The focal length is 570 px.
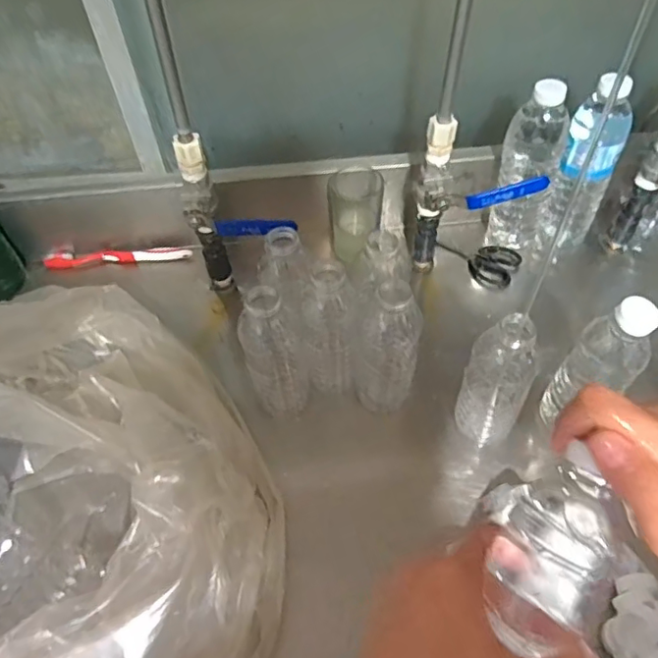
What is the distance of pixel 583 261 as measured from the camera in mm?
734

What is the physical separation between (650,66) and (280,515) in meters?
0.698

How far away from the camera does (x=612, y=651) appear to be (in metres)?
0.461

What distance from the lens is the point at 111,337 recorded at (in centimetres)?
63.0

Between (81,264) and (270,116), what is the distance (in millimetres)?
313

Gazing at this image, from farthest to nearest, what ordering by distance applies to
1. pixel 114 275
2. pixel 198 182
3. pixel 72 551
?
pixel 114 275, pixel 198 182, pixel 72 551

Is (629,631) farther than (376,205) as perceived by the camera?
No

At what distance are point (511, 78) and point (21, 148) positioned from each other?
0.639 metres

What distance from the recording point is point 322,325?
53.0 cm

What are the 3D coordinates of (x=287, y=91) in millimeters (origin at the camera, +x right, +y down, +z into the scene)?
(-54, -305, 737)

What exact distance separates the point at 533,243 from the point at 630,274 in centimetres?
14.7

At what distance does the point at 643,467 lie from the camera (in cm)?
26.0

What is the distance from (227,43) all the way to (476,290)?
427 millimetres

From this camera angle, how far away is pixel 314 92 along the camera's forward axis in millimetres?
744

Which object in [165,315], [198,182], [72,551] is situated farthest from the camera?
[165,315]

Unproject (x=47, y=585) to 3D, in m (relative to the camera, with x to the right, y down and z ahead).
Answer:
(-0.235, 0.215, 0.479)

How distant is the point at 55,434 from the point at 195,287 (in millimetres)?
234

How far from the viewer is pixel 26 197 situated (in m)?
0.667

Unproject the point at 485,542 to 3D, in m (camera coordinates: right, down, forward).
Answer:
(0.081, 0.110, 0.296)

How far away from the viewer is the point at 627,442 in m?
0.262

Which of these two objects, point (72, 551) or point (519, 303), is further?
point (519, 303)

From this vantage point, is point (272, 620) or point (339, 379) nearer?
point (272, 620)

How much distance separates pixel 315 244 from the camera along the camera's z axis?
74.0 cm
